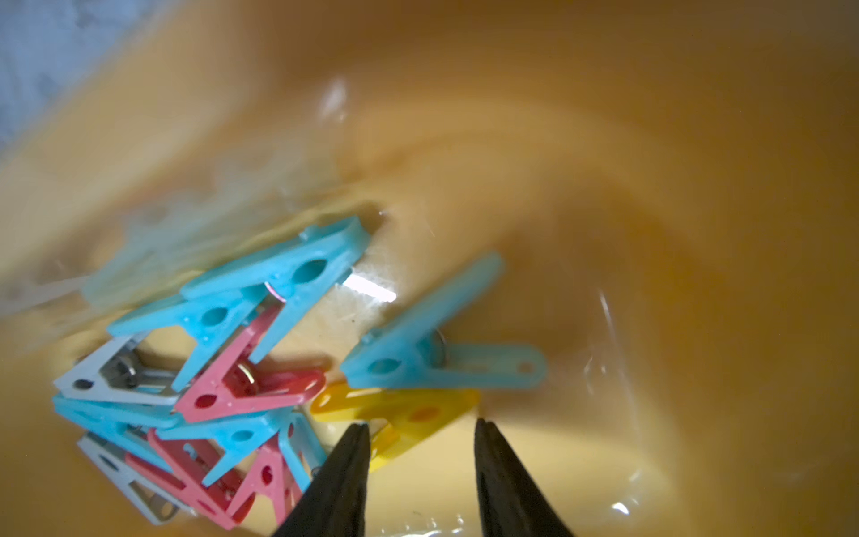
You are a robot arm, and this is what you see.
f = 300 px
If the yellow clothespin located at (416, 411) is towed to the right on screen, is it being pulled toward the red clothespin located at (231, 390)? No.
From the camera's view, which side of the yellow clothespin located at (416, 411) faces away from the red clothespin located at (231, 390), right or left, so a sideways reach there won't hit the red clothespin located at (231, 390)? Right.
